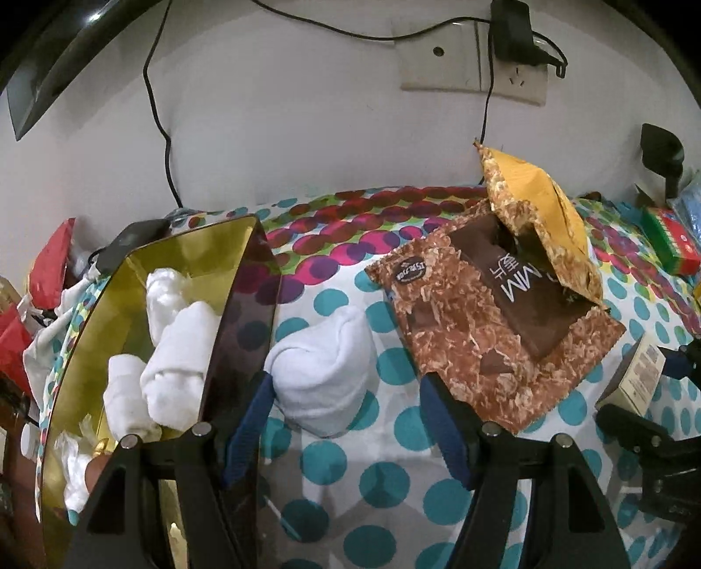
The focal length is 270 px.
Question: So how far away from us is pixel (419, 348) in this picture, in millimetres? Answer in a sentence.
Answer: Measured from the camera, pixel (419, 348) is 133 millimetres away.

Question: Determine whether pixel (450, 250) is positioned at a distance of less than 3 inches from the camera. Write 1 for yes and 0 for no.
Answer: 0

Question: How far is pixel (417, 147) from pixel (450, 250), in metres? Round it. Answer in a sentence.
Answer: The segment joining pixel (417, 147) and pixel (450, 250) has a length of 0.17 metres.

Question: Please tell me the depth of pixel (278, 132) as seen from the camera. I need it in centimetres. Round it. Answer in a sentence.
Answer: The camera sees pixel (278, 132) at a depth of 25 centimetres.

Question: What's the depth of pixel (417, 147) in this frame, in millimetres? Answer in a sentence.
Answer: From the viewpoint of this photo, pixel (417, 147) is 250 millimetres away.

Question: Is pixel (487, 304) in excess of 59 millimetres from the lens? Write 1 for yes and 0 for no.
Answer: 1

